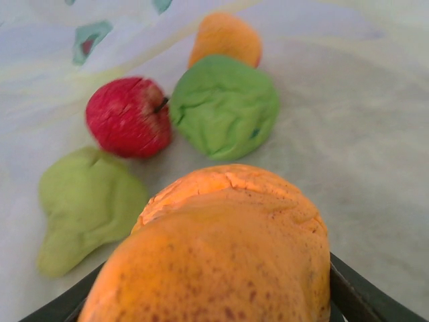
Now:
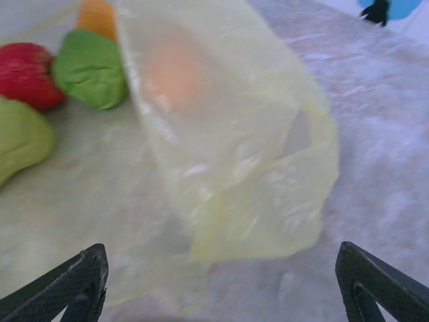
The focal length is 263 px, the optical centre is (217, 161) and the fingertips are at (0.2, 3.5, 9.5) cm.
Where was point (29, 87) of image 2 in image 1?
[128, 134]
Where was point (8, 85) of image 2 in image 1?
[106, 132]
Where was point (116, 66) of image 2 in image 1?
[253, 90]
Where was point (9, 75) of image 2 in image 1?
[109, 120]
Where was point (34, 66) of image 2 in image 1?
[137, 106]
